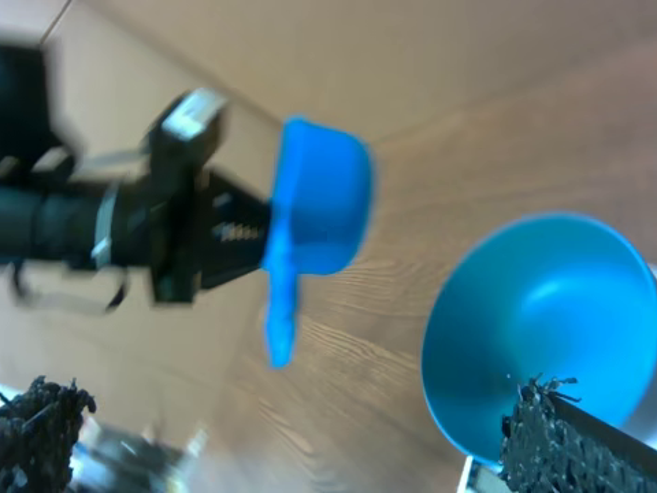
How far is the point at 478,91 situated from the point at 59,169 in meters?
0.540

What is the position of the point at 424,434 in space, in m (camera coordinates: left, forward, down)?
(-0.094, 0.443, 0.185)

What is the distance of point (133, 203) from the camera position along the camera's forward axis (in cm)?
22.6

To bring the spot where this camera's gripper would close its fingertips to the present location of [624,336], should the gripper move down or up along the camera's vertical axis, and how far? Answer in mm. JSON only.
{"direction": "down", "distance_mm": 22}

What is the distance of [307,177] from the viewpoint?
21.8 centimetres

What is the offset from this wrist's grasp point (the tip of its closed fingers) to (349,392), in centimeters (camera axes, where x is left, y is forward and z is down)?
(-3.3, 48.0, 15.3)

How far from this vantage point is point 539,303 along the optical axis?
35.2cm

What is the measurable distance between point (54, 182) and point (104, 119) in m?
0.619

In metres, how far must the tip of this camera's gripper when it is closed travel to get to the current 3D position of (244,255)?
0.163

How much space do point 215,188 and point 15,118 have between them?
0.108 metres

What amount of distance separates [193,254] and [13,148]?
107 mm

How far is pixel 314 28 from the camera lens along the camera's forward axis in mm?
616

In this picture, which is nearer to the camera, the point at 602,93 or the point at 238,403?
the point at 602,93

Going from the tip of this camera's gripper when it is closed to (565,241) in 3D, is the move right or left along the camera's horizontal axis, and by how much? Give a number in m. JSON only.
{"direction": "right", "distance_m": 0.165}

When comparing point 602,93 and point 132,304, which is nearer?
point 602,93

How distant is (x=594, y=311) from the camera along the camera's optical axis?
0.314m

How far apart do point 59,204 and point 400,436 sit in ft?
1.289

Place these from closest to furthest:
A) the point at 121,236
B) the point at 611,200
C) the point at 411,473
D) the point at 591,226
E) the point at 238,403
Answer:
the point at 121,236, the point at 591,226, the point at 611,200, the point at 411,473, the point at 238,403

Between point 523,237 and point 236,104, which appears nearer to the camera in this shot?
point 523,237

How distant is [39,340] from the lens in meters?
0.837

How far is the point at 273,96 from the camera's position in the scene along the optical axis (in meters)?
0.833

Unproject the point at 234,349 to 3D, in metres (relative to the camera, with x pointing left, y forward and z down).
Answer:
(0.218, 1.017, 0.239)

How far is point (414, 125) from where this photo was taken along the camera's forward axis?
0.748 m

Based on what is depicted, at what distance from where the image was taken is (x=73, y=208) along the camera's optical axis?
22.7 cm

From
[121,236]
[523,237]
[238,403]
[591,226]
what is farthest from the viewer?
[238,403]

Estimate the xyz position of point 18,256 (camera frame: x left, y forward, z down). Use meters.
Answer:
(0.166, 0.226, 0.006)

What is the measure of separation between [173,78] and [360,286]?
1.717ft
